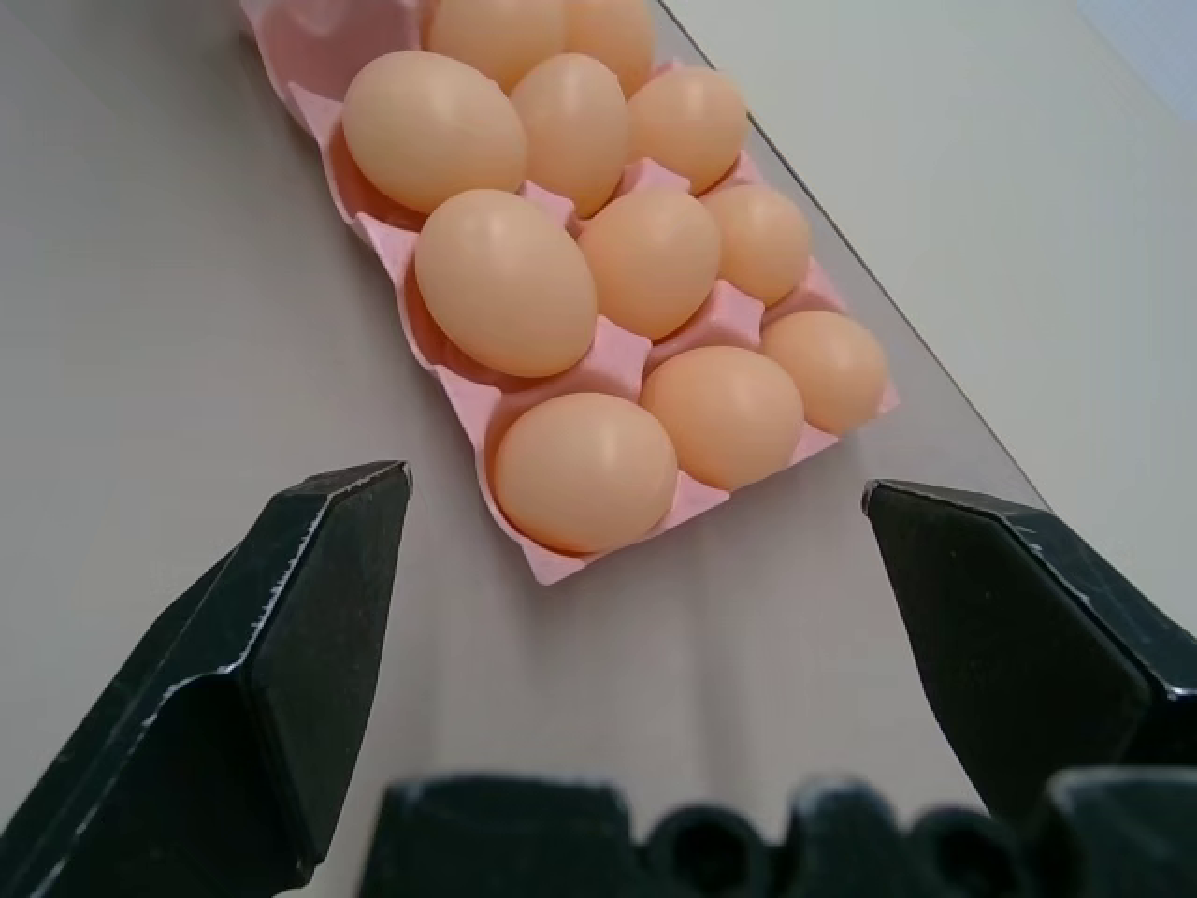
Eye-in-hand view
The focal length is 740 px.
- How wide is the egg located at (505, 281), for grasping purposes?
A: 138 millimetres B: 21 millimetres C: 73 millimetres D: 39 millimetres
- D
